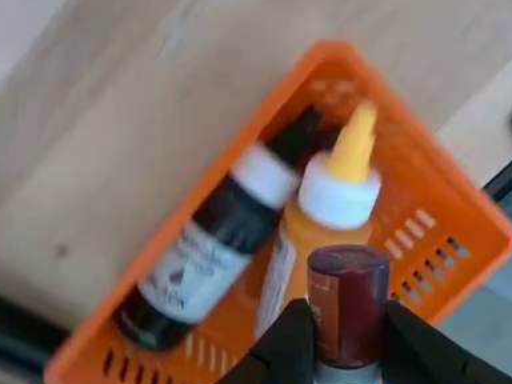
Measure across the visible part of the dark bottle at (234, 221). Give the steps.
Actual span ≈ 12.1 cm
Endpoints: (137, 342), (320, 116)
Apparent span = √((320 - 137)² + (342 - 116)²) = 291 px
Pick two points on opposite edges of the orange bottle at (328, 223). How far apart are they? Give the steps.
Actual span ≈ 3.3 cm
Endpoints: (284, 210), (368, 235)
Apparent span = √((368 - 284)² + (235 - 210)²) = 88 px
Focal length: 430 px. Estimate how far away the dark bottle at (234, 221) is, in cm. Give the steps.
Depth = focal length × actual span / apparent span = 430 × 12.1 / 291 = 17.9 cm
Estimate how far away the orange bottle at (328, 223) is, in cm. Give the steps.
Depth = focal length × actual span / apparent span = 430 × 3.3 / 88 = 16.1 cm
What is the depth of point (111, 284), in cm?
20.9
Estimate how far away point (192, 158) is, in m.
0.187
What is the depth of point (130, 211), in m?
0.193
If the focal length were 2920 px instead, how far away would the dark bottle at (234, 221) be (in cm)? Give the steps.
Depth = focal length × actual span / apparent span = 2920 × 12.1 / 291 = 121.4 cm
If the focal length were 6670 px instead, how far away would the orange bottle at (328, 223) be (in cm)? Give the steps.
Depth = focal length × actual span / apparent span = 6670 × 3.3 / 88 = 250.1 cm
